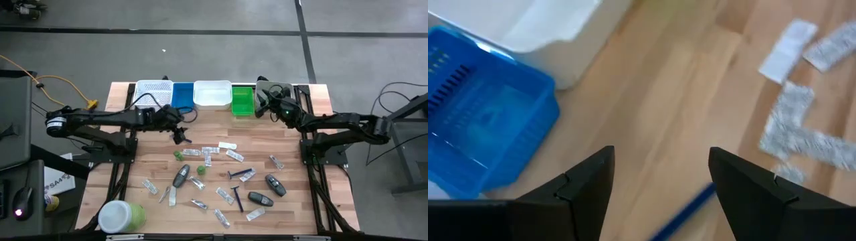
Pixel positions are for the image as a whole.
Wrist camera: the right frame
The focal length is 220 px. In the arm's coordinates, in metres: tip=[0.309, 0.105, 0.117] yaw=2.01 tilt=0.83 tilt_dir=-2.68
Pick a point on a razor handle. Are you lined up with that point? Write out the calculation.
Razor handle: pixel (685, 212)
Where the gripper would land if lowered straight down: (657, 195)
Error right in the picture ≈ 0.025 m
Error up in the picture ≈ -0.015 m
Picture right, in the arm's axes = (cos(yaw), sin(yaw)) = (cos(2.01), sin(2.01)) = (-0.425, 0.905)
Picture up, in the arm's axes = (-sin(yaw), cos(yaw)) = (-0.905, -0.425)
Move = error right * picture right + error up * picture up = 0.025 * (-0.425, 0.905) + (-0.015) * (-0.905, -0.425) = (0.003, 0.029) m
Target = tip + move = (0.309, 0.105) + (0.003, 0.029) = (0.312, 0.134) m
Length of the move = sqrt(0.003^2 + 0.029^2) = 0.029 m
Lined up (within 0.02 m)? 0.029 >= 0.02, so no
